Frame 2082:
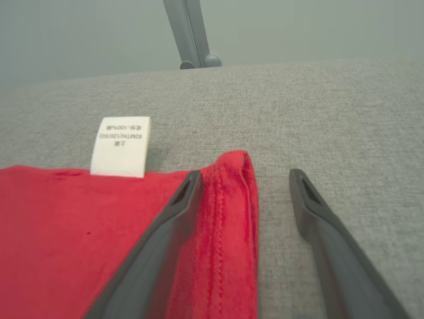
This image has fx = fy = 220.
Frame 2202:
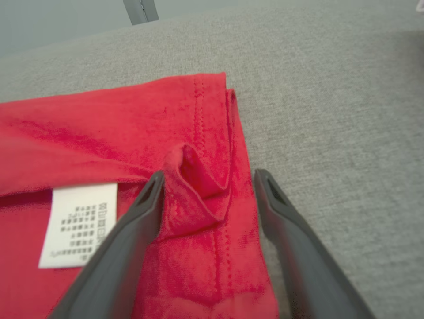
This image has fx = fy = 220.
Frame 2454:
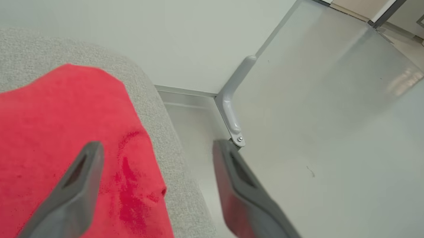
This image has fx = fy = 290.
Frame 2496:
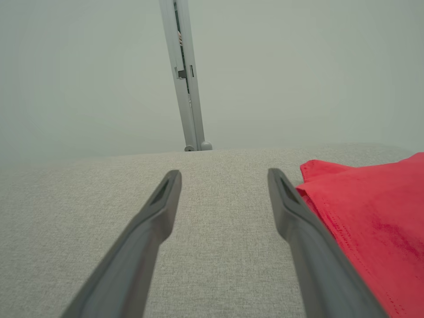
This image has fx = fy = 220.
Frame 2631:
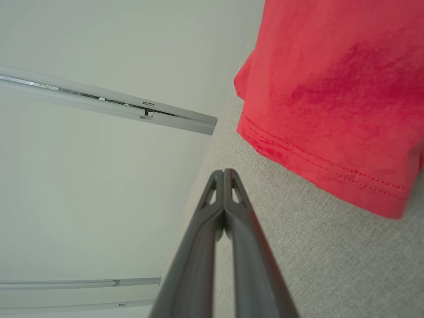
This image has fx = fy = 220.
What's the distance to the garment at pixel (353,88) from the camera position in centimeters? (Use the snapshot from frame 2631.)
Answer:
12.4cm
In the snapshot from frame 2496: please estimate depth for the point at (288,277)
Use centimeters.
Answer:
20.4cm
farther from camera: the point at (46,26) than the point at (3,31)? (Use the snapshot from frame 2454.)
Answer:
yes
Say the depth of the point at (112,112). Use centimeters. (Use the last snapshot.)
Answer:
69.8cm
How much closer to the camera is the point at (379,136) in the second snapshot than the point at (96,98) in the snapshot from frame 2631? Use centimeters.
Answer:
56.5cm
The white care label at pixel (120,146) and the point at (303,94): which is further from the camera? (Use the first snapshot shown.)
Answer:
the point at (303,94)
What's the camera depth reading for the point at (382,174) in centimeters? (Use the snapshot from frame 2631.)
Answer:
11.1cm
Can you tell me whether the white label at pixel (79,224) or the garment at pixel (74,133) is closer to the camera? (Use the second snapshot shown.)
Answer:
the white label
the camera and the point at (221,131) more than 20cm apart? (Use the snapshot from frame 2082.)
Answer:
no
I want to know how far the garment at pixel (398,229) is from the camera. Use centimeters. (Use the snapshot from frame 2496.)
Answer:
17.7cm
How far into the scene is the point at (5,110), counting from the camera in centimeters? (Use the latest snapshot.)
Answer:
63.2cm
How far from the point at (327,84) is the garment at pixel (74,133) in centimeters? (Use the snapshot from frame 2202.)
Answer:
14.4cm
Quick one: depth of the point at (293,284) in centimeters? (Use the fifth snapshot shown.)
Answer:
19.2cm
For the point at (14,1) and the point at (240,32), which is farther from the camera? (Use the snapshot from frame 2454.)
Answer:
the point at (240,32)
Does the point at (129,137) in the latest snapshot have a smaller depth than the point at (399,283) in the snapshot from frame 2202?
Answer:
no
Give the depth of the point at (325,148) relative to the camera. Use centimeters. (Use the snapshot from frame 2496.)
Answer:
42.3cm
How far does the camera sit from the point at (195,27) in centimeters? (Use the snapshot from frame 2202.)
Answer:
21.3cm
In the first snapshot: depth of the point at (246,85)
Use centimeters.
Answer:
18.0cm
